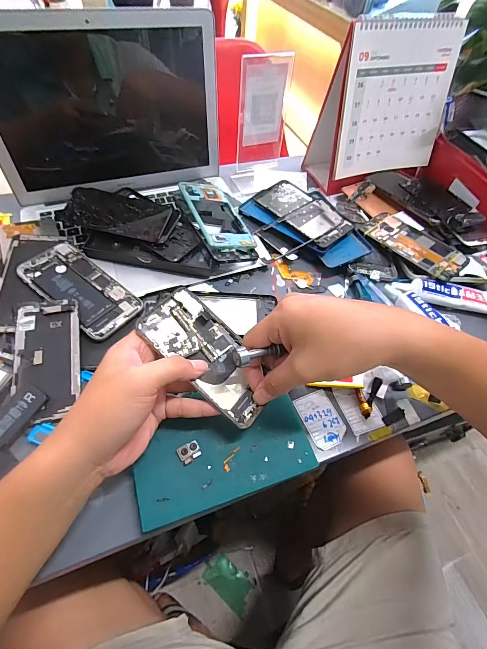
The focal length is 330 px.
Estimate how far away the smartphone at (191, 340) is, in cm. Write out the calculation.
Edge pixels: (150, 308), (260, 414)
Real size across the view ≈ 14.8 cm
Apparent size = sqrt((260 - 150)^2 + (414 - 308)^2) = 153 px
Distance = focal length * real size / apparent size = 330 * 14.8 / 153 = 31.9 cm
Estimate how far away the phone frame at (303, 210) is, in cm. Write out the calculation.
Edge pixels: (267, 188), (341, 237)
Real size across the view ≈ 13.9 cm
Apparent size = sqrt((341 - 267)^2 + (237 - 188)^2) = 89 px
Distance = focal length * real size / apparent size = 330 * 13.9 / 89 = 51.5 cm
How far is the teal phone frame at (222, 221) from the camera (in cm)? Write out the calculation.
Edge pixels: (179, 184), (255, 249)
Real size across the view ≈ 15.1 cm
Apparent size = sqrt((255 - 179)^2 + (249 - 184)^2) = 100 px
Distance = focal length * real size / apparent size = 330 * 15.1 / 100 = 49.8 cm
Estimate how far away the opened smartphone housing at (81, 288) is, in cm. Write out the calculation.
Edge pixels: (38, 254), (124, 326)
Real size across the view ≈ 13.9 cm
Apparent size = sqrt((124 - 38)^2 + (326 - 254)^2) = 112 px
Distance = focal length * real size / apparent size = 330 * 13.9 / 112 = 41.0 cm
